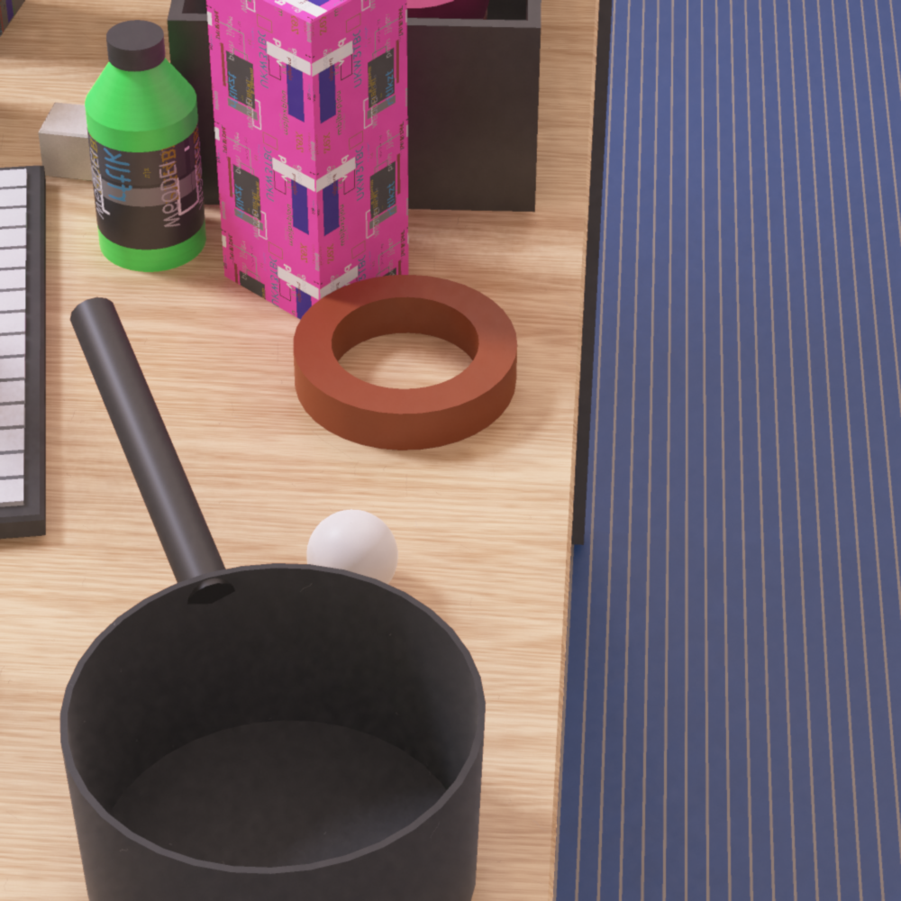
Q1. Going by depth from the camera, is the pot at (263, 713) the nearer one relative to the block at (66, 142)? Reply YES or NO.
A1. YES.

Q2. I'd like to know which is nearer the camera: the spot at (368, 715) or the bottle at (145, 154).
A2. The spot at (368, 715).

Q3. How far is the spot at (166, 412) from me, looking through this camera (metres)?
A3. 1.32m.

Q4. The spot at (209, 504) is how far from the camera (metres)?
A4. 1.26m.

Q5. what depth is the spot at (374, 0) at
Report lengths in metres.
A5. 1.27m.

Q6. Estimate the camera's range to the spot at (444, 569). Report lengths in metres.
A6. 1.23m.

